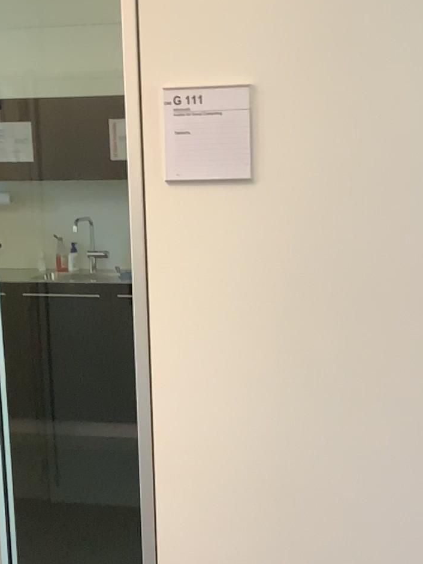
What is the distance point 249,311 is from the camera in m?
2.33

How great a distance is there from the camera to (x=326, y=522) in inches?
92.6

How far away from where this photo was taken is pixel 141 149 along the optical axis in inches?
92.0

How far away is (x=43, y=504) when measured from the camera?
4.32 metres

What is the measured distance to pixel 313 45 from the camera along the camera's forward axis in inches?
87.0

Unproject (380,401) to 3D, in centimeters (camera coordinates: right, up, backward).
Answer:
(40, -29, -228)

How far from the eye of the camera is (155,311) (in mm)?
2381

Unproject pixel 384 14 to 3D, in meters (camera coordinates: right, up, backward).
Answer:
(0.38, 0.58, -2.17)

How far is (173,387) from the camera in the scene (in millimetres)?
2401

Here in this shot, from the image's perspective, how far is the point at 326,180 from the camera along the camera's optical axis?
2243 mm

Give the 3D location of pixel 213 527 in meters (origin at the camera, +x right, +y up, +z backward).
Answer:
(0.01, -0.63, -2.42)

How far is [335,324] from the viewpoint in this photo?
2.28 m
